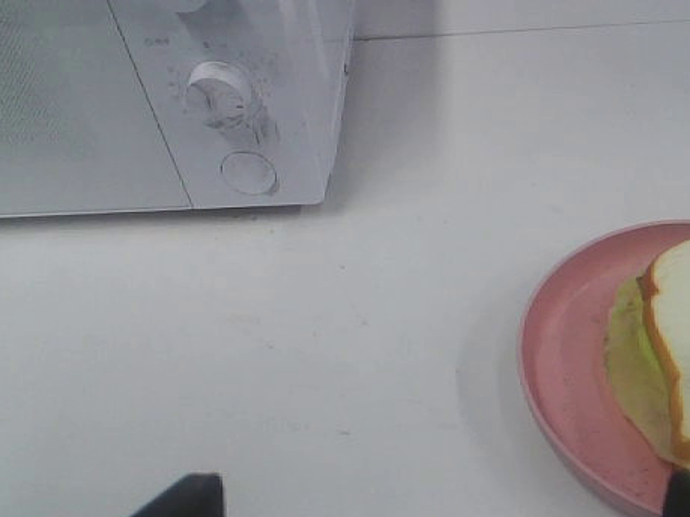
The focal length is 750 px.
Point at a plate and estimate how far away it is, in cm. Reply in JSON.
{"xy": [582, 421], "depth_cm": 40.8}
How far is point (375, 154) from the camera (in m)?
0.581
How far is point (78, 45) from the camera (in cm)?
43.0
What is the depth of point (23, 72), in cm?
44.5
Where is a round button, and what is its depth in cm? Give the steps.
Pixel: (248, 173)
Endpoints: (221, 173), (275, 173)
Size in the image = 275 - 221 = 54 px
True size ≈ 3.6 cm
Distance from the camera = focal length * true size / size in the image = 750 * 3.6 / 54 = 50.0 cm
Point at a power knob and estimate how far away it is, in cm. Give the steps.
Pixel: (221, 93)
Endpoints: (201, 115), (242, 71)
Size in the image = sqrt((242 - 201)^2 + (115 - 71)^2) = 60 px
True size ≈ 3.5 cm
Distance from the camera = focal length * true size / size in the image = 750 * 3.5 / 60 = 43.8 cm
